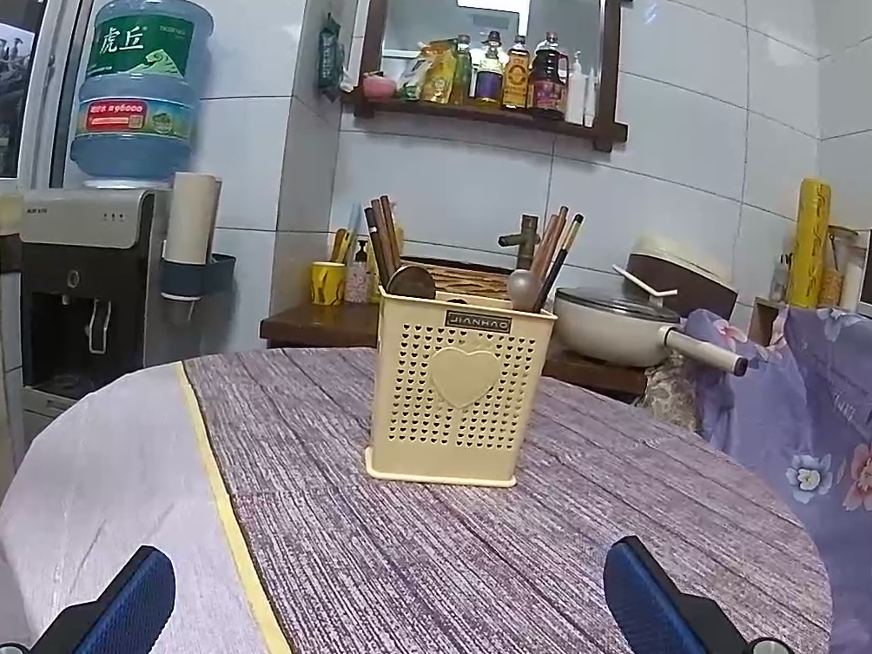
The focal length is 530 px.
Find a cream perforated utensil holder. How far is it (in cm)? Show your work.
Pixel: (461, 364)
Edge pixels: (376, 381), (534, 397)
Size in pixels = sqrt((534 - 376)^2 + (397 - 381)^2) = 159 px
Physical size: about 13.2 cm
Depth = focal length * physical size / size in pixels = 530 * 13.2 / 159 = 44.0 cm
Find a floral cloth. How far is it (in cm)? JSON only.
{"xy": [837, 426], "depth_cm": 84.9}
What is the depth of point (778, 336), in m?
1.094
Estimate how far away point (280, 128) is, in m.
1.004
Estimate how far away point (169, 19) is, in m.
0.765
